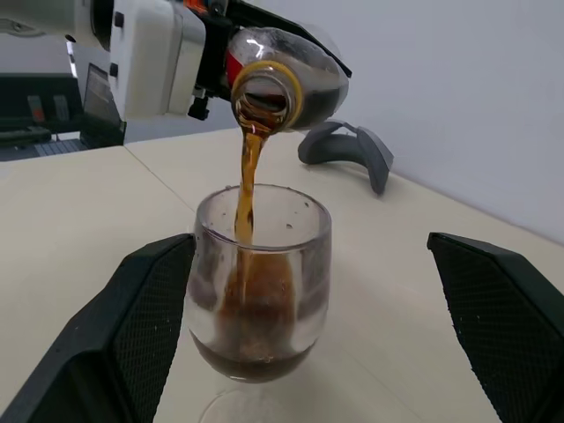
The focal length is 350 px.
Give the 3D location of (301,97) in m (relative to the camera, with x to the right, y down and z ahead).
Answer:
(0.010, -0.048, 0.146)

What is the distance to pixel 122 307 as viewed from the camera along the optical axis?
0.062 m

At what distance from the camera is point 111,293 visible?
0.065m

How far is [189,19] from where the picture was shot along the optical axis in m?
0.126

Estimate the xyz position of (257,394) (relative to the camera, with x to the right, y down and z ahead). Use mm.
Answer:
(-15, 135, 253)

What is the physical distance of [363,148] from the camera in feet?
1.841

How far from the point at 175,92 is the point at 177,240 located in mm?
71

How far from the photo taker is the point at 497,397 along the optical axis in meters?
0.072

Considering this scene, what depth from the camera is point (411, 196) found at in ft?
1.897

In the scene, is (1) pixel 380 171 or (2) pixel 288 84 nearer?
(2) pixel 288 84

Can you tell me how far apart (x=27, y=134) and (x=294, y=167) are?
76.7 centimetres

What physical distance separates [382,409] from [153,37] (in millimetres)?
273

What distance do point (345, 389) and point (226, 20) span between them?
26.0 cm

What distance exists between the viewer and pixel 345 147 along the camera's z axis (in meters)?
0.620

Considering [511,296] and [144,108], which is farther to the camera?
[144,108]

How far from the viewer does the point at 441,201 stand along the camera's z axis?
580 mm
